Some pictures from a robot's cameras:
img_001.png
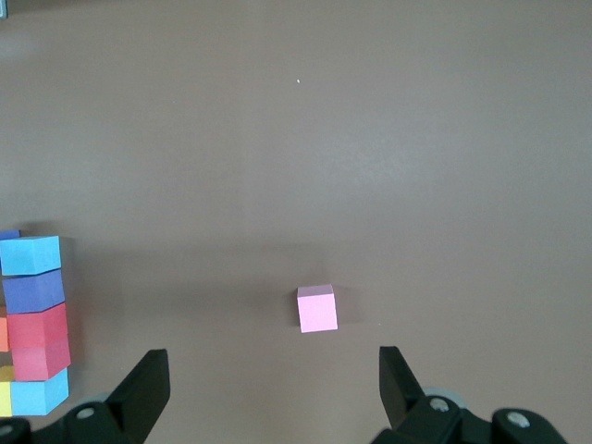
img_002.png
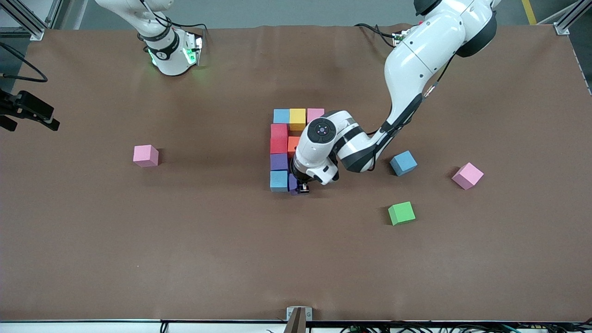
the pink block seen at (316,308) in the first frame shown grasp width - 63 millimeters
